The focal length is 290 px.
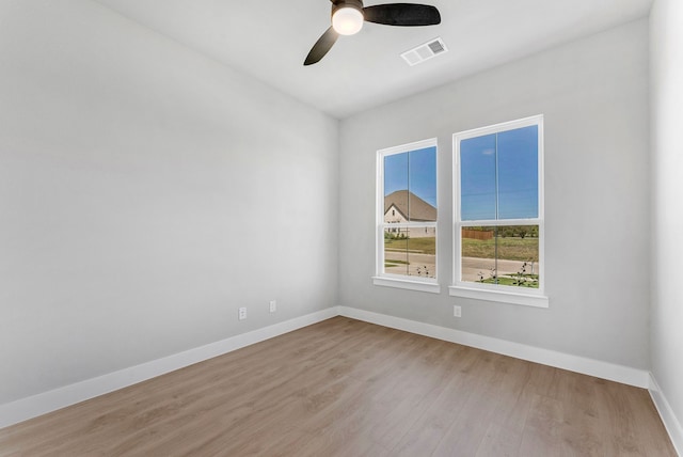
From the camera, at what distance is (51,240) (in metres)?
2.04

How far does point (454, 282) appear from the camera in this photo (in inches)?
132

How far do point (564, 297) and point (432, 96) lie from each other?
100 inches

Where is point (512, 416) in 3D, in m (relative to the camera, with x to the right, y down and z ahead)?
(1.16, 1.27, 1.99)

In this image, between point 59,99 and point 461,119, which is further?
point 461,119

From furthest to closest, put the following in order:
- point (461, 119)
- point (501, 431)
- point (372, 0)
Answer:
point (461, 119) > point (372, 0) > point (501, 431)

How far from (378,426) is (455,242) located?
6.97 ft

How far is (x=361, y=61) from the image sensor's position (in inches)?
117

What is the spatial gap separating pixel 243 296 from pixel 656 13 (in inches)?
166

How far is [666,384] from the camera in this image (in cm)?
194

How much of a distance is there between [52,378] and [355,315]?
3124 mm

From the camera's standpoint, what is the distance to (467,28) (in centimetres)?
248

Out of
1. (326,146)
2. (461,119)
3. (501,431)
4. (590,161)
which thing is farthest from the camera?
(326,146)

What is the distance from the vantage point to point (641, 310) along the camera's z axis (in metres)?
2.36

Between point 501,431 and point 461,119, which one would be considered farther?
point 461,119

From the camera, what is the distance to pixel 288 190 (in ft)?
12.3

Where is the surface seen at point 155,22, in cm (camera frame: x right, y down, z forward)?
(-156, -172, 247)

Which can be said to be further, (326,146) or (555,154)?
(326,146)

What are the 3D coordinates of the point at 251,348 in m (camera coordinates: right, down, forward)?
(-0.97, 1.29, 3.15)

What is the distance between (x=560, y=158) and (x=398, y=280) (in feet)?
7.07

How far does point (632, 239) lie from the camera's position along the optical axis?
2.40 m

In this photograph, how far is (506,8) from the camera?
2268 mm

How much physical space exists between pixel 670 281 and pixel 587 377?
1.13m
